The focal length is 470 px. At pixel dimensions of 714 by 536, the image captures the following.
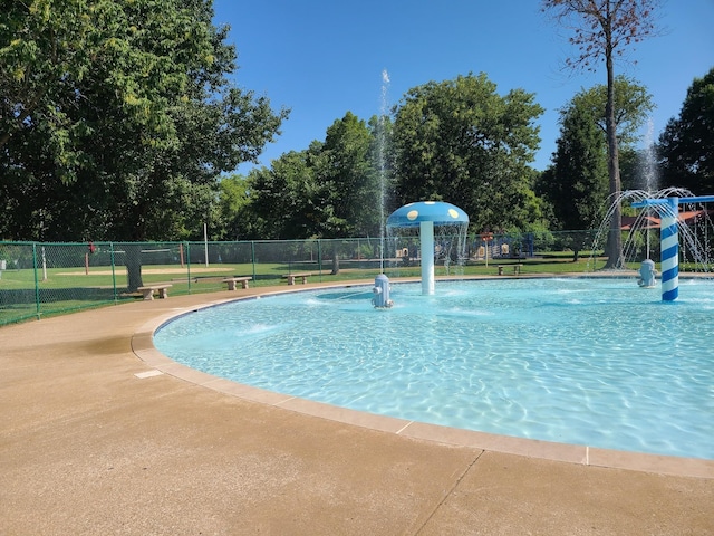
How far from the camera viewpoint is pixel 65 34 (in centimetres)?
1295

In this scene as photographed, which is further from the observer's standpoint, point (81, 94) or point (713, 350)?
point (81, 94)

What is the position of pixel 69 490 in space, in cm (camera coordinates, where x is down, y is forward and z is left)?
(157, 330, 203)

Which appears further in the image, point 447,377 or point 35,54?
point 35,54

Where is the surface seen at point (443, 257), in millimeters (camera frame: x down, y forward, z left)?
(-777, 34219, -6336)

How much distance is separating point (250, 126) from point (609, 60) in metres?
21.3

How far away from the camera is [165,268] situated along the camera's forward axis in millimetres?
49094

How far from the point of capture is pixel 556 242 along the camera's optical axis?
2108 inches

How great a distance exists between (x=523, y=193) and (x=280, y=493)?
4248 centimetres

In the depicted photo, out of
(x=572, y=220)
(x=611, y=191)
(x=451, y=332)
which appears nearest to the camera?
(x=451, y=332)

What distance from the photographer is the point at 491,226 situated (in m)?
44.3

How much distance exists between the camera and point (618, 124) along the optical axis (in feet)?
182

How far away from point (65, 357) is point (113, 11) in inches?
457

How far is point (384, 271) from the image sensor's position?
92.0 ft

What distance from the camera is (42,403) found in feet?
17.7

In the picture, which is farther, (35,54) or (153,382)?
(35,54)

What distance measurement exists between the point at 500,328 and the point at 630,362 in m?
3.36

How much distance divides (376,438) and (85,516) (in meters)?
2.21

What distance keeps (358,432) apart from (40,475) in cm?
252

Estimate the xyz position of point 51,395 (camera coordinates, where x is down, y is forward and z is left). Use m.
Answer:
(1.56, 5.69, 3.72)

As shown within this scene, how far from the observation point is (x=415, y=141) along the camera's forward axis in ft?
122

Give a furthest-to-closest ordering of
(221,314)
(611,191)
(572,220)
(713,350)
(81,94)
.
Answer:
(572,220)
(611,191)
(81,94)
(221,314)
(713,350)

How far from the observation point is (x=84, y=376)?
653 centimetres
